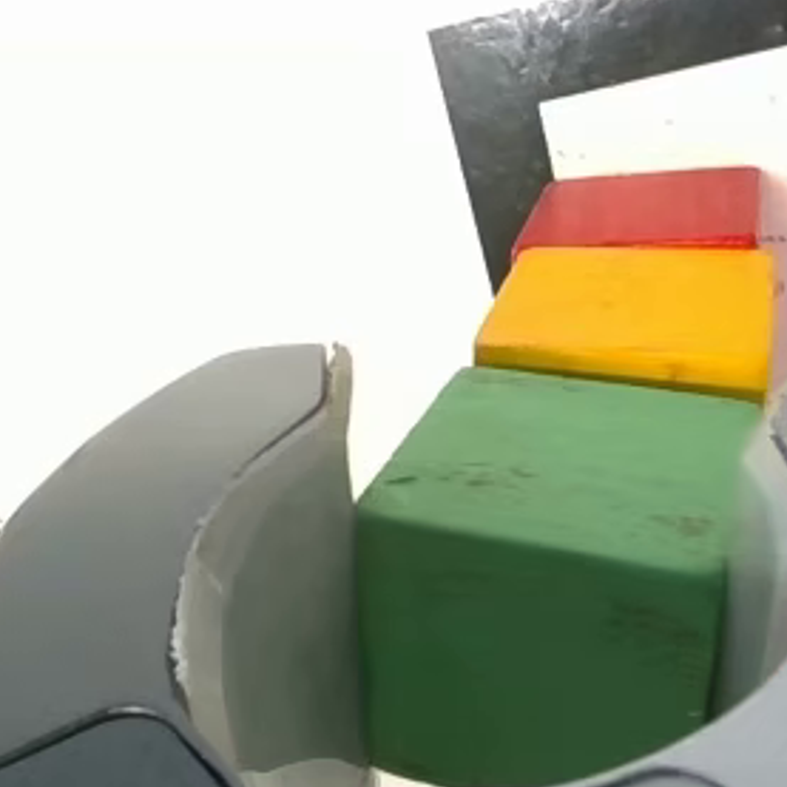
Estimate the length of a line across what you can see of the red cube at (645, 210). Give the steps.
Real size ≈ 4.0 cm
Opposite edges: (534, 215), (764, 206)
Size in pixels = sqrt((764 - 534)^2 + (215 - 206)^2) = 230 px
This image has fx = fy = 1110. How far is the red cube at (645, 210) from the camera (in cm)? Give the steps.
Depth = focal length * real size / size in pixels = 1110 * 4.0 / 230 = 19.3 cm
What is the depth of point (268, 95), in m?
0.230
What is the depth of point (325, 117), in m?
0.228
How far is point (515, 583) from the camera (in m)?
0.112
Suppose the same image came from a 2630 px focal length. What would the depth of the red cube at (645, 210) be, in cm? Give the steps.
Depth = focal length * real size / size in pixels = 2630 * 4.0 / 230 = 45.7 cm
